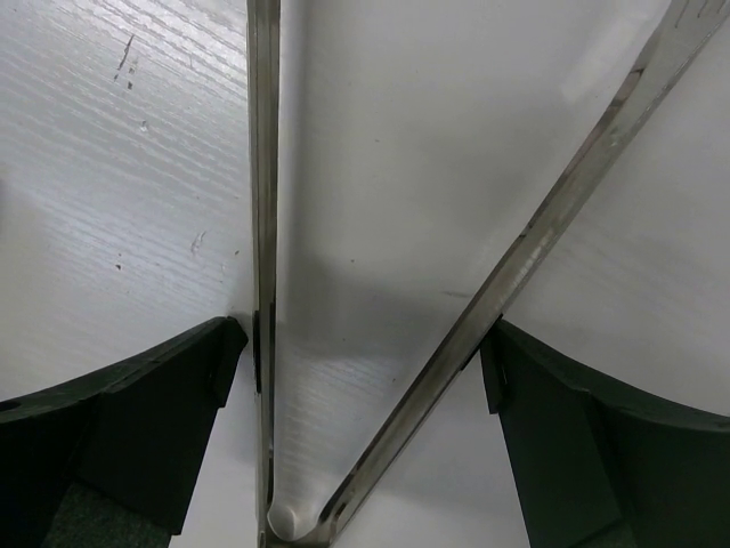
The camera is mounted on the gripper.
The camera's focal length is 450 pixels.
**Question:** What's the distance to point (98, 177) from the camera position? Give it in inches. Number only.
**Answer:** 5.3

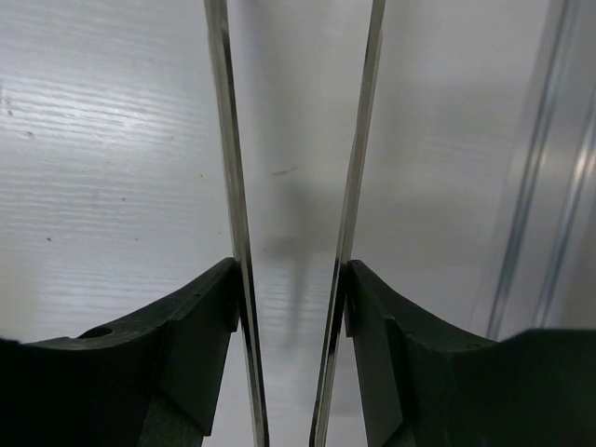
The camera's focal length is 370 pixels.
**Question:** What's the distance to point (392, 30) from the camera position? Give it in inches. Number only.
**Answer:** 6.2

